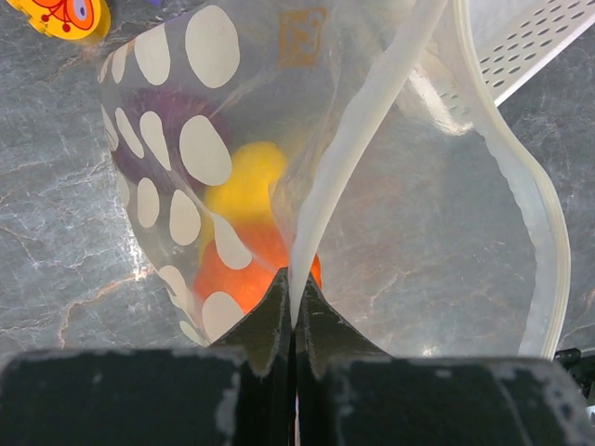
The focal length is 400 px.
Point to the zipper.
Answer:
[364, 121]

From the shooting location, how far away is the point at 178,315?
0.34 meters

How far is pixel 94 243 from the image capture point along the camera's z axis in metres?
0.31

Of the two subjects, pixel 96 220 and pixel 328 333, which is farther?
pixel 96 220

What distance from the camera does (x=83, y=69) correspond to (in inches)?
10.93

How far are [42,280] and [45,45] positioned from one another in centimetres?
17.1

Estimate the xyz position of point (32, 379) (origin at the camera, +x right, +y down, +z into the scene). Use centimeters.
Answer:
(-2.1, 1.3, 3.2)

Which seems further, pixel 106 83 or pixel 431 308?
pixel 431 308

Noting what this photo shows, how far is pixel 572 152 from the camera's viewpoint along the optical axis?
0.40 m

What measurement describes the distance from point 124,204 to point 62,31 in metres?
0.12

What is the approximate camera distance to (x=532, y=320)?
44.5cm

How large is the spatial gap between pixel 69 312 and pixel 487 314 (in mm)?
405

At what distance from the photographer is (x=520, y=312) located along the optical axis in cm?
44.2

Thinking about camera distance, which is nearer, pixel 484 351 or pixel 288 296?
pixel 288 296

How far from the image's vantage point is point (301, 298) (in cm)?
10.9

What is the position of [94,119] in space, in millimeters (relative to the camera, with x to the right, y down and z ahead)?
(-145, -74, 287)

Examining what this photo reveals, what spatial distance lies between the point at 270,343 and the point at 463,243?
1.179 ft

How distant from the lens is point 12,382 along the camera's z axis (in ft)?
0.11

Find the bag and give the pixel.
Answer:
(178, 167)
